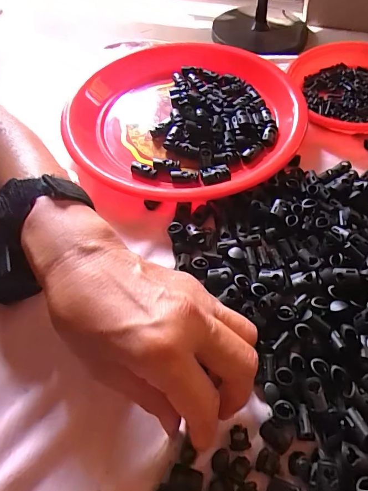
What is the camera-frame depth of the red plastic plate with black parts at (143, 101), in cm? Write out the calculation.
Opposite edges: (61, 121), (308, 121)
Real size across the line of sight: about 27.7 cm
Size in pixels = 308 - 61 = 247 px
Focal length: about 350 px
Distance from the camera = focal length * real size / size in pixels = 350 * 27.7 / 247 = 39.3 cm
